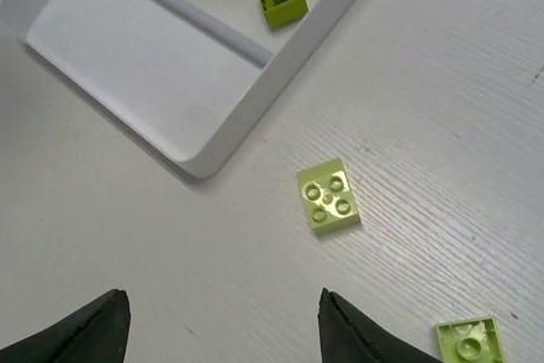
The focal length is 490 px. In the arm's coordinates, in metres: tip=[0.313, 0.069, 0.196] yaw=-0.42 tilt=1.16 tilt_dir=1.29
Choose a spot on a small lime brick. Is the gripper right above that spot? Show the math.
Small lime brick: at (469, 341)
Spot straight below the gripper: (318, 339)
Gap right in the picture ≈ 0.089 m
Gap up in the picture ≈ -0.003 m
Picture right, in the arm's axes = (cos(yaw), sin(yaw)) = (cos(-0.42), sin(-0.42)) = (0.913, -0.408)
Picture up, in the arm's axes = (-sin(yaw), cos(yaw)) = (0.408, 0.913)
Move = gap right × picture right + gap up × picture up = 0.089 × (0.913, -0.408) + (-0.003) × (0.408, 0.913) = (0.080, -0.039) m
Target = tip + move = (0.313, 0.069) + (0.080, -0.039) = (0.393, 0.030) m
Distance to move = √(0.080² + (-0.039)²) = 0.089 m
Lined up (within 0.02 m)? 0.089 ≥ 0.02, so no
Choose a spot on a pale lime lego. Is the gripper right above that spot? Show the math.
Pale lime lego: at (326, 193)
Spot straight below the gripper: (318, 339)
Gap right in the picture ≈ 0.011 m
Gap up in the picture ≈ 0.093 m
Picture right, in the arm's axes = (cos(yaw), sin(yaw)) = (cos(-0.42), sin(-0.42)) = (0.913, -0.408)
Picture up, in the arm's axes = (-sin(yaw), cos(yaw)) = (0.408, 0.913)
Move = gap right × picture right + gap up × picture up = 0.011 × (0.913, -0.408) + 0.093 × (0.408, 0.913) = (0.048, 0.080) m
Target = tip + move = (0.313, 0.069) + (0.048, 0.080) = (0.361, 0.149) m
Distance to move = √(0.048² + 0.080²) = 0.093 m
Lined up (within 0.02 m)? 0.093 ≥ 0.02, so no
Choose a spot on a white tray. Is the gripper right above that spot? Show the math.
White tray: at (186, 63)
Spot straight below the gripper: (318, 339)
Gap right in the picture ≈ -0.099 m
Gap up in the picture ≈ 0.221 m
Picture right, in the arm's axes = (cos(yaw), sin(yaw)) = (cos(-0.42), sin(-0.42)) = (0.913, -0.408)
Picture up, in the arm's axes = (-sin(yaw), cos(yaw)) = (0.408, 0.913)
Move = gap right × picture right + gap up × picture up = -0.099 × (0.913, -0.408) + 0.221 × (0.408, 0.913) = (0.000, 0.242) m
Target = tip + move = (0.313, 0.069) + (0.000, 0.242) = (0.313, 0.311) m
Distance to move = √(0.000² + 0.242²) = 0.242 m
Lined up (within 0.02 m)? 0.242 ≥ 0.02, so no
